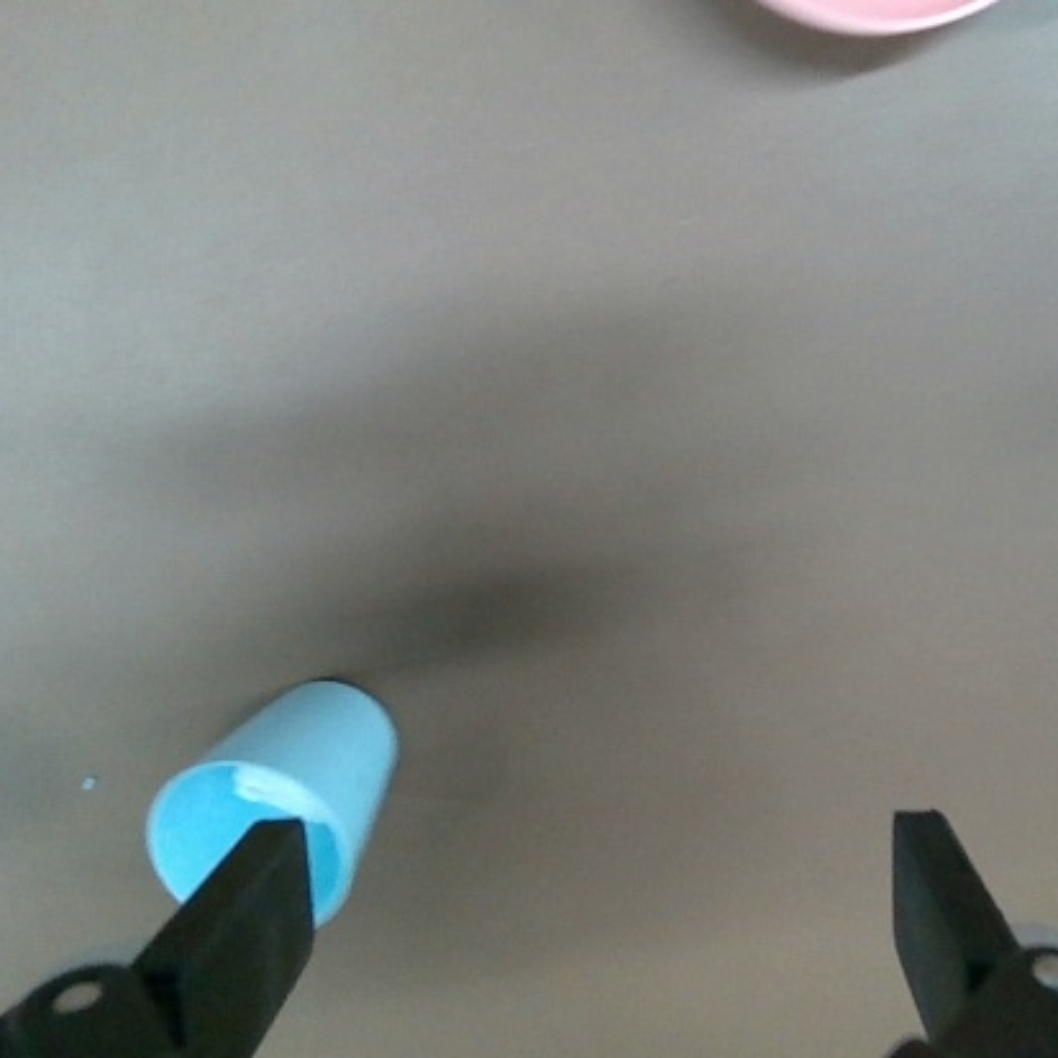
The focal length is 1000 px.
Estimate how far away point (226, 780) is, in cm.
37.4
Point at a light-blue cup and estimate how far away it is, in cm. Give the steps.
Location: (316, 756)
Edges: (194, 766), (369, 833)
Size in pixels = sqrt((369 - 194)^2 + (833 - 766)^2) = 187 px
Actual size ≈ 6.8 cm
Depth = focal length * actual size / size in pixels = 1000 * 6.8 / 187 = 36.4 cm
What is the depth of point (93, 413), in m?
0.41
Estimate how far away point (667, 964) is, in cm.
46.2
